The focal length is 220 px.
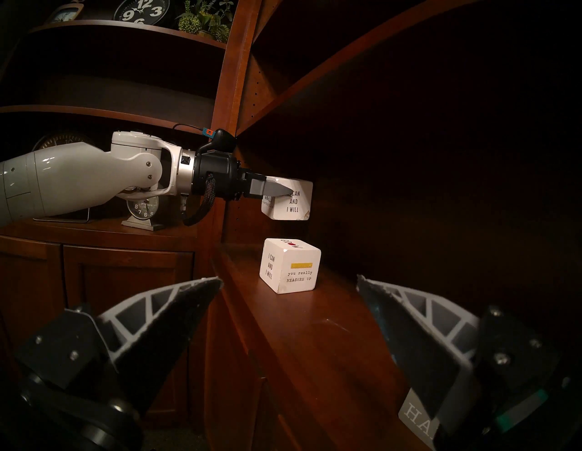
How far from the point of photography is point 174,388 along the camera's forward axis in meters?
0.653

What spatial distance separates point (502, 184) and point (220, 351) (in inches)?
22.44

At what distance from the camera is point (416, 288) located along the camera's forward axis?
385 mm

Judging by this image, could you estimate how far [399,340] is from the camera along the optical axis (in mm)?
78

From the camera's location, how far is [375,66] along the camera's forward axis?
0.181 m

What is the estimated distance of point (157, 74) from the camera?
72.1 centimetres

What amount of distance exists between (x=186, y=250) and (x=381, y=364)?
544 millimetres

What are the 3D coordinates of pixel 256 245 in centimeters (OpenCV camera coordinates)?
(-9.2, 7.1, 65.0)

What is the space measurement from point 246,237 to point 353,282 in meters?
0.330

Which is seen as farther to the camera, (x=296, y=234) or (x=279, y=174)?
(x=296, y=234)

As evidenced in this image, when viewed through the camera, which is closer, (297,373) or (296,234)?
(297,373)

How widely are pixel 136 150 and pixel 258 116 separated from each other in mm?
214

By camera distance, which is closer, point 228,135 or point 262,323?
point 262,323

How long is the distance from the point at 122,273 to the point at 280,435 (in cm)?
56.0

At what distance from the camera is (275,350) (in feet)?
0.717

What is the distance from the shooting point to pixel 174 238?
57.9 cm

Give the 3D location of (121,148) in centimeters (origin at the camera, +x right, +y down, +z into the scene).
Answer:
(-24.1, -10.6, 29.0)

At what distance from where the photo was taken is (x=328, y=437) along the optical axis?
0.418ft

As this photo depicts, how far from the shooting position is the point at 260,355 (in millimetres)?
240

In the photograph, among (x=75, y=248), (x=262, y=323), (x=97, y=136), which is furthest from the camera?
(x=97, y=136)

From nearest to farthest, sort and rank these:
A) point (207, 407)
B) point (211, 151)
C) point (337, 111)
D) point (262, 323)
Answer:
point (262, 323) → point (337, 111) → point (211, 151) → point (207, 407)

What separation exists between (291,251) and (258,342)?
14.4 cm

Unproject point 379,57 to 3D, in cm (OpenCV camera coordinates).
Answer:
(7.7, -13.8, 16.6)
